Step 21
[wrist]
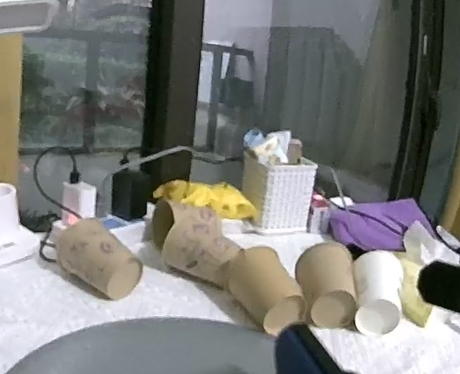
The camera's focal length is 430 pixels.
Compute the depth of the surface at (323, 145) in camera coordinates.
110.0 cm
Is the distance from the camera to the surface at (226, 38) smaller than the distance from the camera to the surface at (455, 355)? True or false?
false
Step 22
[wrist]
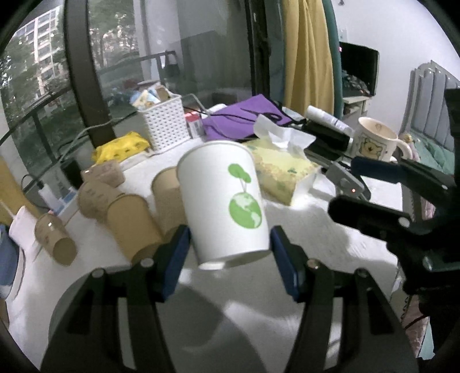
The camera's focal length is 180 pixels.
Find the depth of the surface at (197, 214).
11.1 cm
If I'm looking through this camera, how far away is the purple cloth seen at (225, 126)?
38.8 cm
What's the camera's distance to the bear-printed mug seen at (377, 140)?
22.9 cm
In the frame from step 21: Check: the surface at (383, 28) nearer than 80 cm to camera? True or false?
false
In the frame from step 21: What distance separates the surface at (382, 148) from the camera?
129.7 cm
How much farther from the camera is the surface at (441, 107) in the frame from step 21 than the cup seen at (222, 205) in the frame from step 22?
106.9 cm
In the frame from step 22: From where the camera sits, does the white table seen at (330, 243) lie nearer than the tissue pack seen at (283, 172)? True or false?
true
